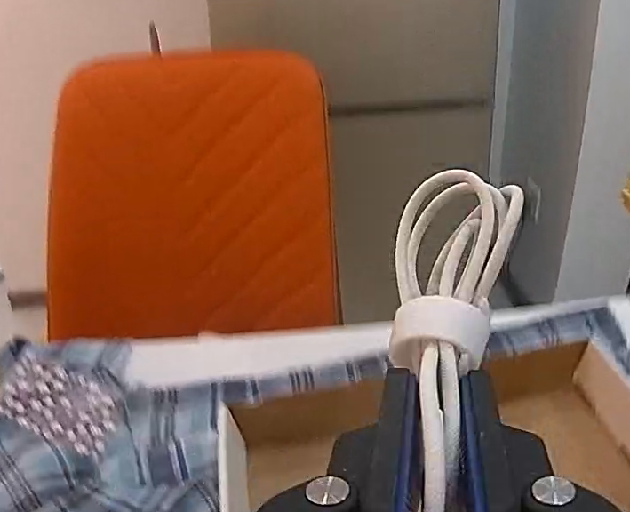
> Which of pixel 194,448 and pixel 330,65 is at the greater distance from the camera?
Pixel 330,65
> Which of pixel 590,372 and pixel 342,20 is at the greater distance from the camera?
Pixel 342,20
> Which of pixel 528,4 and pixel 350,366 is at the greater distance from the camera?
Pixel 528,4
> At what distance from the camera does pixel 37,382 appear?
13.5 inches
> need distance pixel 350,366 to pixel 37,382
9.0 inches
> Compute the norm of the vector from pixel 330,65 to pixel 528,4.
27.9 inches
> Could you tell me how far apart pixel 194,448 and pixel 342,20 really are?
30.1 inches
